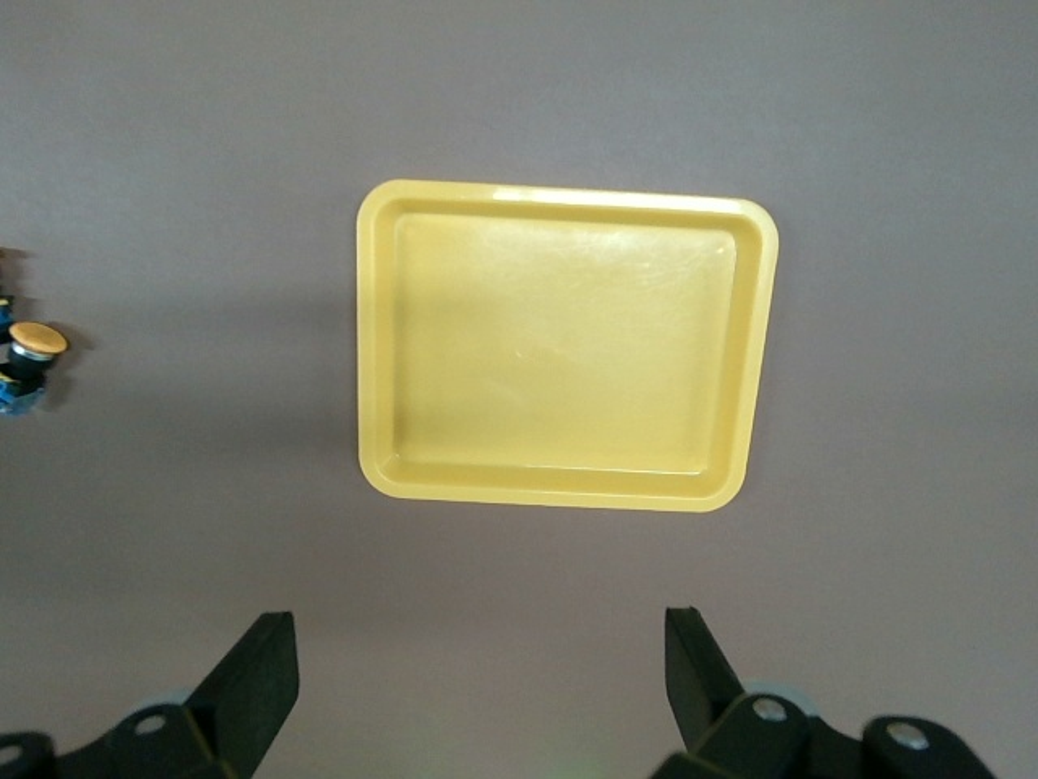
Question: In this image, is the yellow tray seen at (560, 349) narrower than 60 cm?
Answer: yes

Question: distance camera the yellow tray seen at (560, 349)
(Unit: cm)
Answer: The camera is 54.1 cm from the yellow tray seen at (560, 349).

